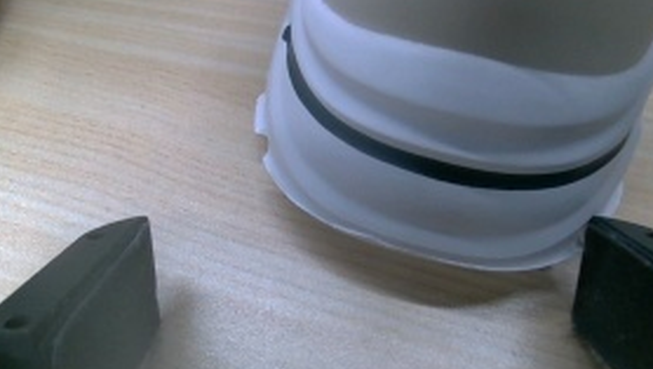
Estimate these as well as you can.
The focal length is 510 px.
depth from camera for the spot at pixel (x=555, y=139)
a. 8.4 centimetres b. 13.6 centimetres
a.

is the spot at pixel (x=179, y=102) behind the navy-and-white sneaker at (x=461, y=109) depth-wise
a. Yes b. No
a.

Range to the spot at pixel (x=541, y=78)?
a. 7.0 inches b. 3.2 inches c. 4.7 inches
b.

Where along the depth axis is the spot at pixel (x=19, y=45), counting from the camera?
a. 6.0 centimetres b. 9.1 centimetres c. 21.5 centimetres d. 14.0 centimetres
d.

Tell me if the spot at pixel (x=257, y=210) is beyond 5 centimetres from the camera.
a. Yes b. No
a.

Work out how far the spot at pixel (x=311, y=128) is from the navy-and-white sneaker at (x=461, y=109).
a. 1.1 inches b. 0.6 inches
a.

